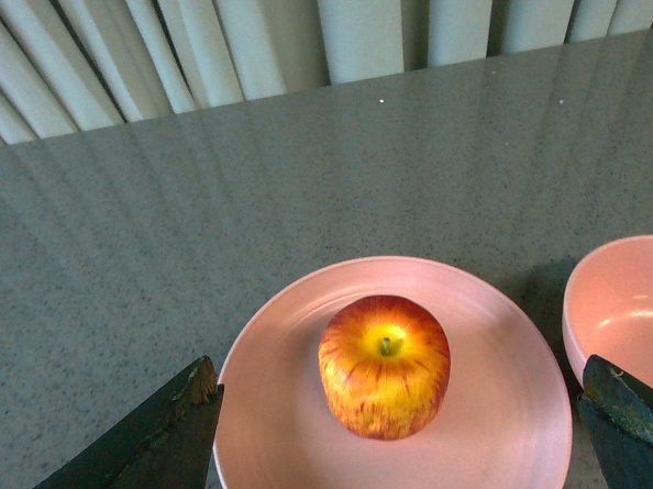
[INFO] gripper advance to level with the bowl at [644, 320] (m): 0.15
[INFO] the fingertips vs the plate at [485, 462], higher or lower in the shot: higher
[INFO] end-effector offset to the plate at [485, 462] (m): right: 0.06, then down: 0.14, then forward: 0.07
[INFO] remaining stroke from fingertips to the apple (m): 0.08
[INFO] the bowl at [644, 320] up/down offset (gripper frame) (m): down: 0.10
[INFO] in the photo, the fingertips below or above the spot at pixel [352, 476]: above
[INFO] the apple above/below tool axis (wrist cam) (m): down: 0.07
